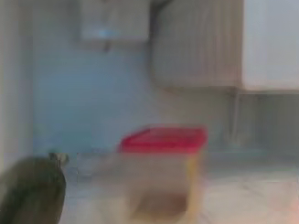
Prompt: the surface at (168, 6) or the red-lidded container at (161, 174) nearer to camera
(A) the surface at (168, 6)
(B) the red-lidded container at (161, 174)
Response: B

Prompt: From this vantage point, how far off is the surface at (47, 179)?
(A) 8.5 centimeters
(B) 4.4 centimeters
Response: A

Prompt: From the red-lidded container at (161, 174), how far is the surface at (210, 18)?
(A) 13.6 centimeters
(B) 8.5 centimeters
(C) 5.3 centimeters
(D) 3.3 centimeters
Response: A

